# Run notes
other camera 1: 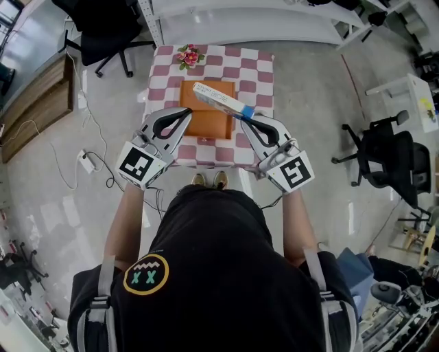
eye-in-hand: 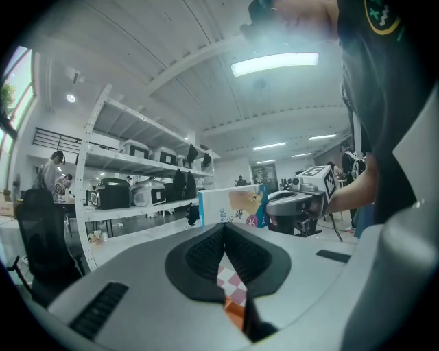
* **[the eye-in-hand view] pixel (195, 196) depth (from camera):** 5.4 feet
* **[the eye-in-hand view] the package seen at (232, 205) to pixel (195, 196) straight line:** 5.2 feet
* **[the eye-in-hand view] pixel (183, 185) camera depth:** 3.9 feet
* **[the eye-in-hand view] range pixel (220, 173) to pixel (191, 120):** 11.5 feet
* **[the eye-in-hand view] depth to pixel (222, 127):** 9.5 feet
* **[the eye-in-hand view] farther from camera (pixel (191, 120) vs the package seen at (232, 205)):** pixel (191, 120)
